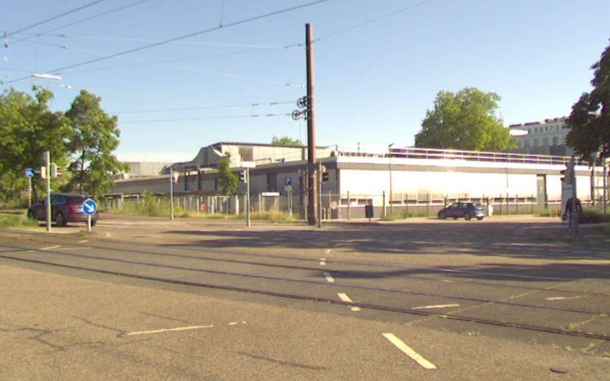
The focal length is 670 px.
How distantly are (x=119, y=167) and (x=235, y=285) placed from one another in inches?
1930

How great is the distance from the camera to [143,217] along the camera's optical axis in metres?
48.5

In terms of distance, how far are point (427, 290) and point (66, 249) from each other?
1381cm

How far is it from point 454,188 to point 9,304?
64498mm

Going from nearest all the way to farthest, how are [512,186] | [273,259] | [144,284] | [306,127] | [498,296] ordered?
1. [498,296]
2. [144,284]
3. [273,259]
4. [306,127]
5. [512,186]

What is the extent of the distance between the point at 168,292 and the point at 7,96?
68.3m

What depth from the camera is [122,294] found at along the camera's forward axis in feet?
35.3

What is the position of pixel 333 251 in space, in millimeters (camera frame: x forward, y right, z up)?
(20209, 862, -1787)

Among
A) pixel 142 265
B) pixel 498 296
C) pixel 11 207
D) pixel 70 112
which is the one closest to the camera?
pixel 498 296

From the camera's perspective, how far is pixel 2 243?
23.2 m

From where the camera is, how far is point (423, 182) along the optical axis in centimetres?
6851

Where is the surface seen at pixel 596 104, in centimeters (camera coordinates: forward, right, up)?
(2935, 1290, 373)

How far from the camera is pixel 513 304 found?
924cm

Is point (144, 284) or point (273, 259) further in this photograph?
point (273, 259)

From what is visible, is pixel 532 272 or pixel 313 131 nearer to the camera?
pixel 532 272

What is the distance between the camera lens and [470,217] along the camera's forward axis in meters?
53.2

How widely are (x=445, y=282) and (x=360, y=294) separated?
206cm

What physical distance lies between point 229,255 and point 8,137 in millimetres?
44112

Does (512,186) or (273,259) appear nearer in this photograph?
(273,259)

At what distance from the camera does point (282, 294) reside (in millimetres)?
10560

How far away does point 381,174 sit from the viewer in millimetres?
65284

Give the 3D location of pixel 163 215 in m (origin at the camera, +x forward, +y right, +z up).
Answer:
(47.34, -9.92, -1.70)

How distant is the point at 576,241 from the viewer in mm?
25841
